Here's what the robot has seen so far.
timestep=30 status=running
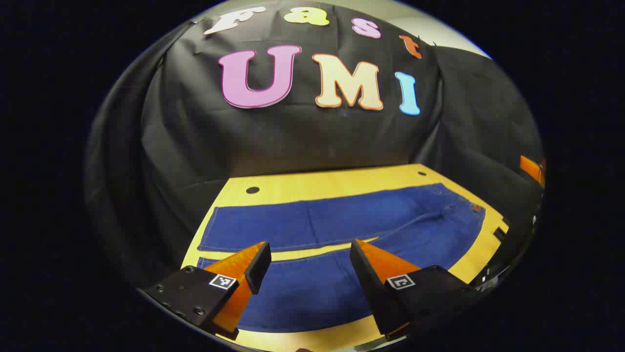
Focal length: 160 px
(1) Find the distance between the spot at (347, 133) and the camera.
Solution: Approximately 24.5 inches.
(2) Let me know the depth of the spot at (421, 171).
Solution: Approximately 27.4 inches.
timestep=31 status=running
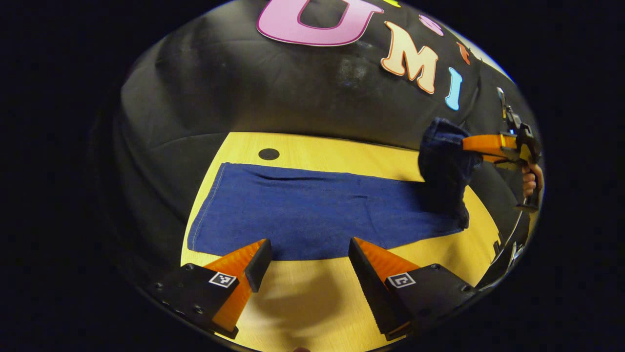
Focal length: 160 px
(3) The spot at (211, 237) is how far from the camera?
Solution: Approximately 6.9 inches.
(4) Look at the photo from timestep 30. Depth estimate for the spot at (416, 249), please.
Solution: Approximately 10.0 inches.
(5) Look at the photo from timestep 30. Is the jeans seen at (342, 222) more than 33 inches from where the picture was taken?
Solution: No.
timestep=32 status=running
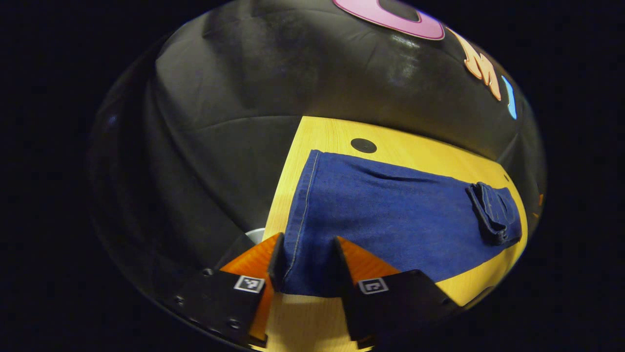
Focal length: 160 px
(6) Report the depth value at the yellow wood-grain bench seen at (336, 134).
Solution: Approximately 12.7 inches.
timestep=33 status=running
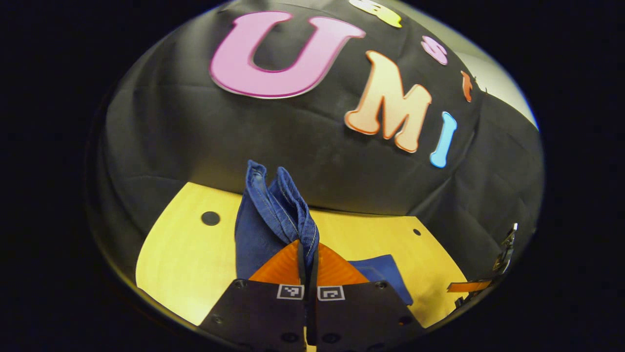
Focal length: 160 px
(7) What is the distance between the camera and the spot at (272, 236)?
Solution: Approximately 5.8 inches.
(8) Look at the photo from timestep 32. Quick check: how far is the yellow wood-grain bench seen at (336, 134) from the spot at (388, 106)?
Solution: Approximately 6.7 inches.
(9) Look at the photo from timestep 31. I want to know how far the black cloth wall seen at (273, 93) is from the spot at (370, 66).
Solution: Approximately 11.4 inches.
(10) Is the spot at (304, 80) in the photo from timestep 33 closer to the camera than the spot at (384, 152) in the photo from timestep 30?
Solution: Yes.
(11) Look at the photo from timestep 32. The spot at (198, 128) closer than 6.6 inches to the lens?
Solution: No.
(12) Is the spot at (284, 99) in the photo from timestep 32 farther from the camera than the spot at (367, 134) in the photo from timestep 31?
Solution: No.
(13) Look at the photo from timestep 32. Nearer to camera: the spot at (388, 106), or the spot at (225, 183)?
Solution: The spot at (388, 106).
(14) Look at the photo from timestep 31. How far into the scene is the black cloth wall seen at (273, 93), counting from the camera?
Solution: Approximately 13.9 inches.
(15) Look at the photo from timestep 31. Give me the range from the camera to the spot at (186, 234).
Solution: Approximately 6.4 inches.
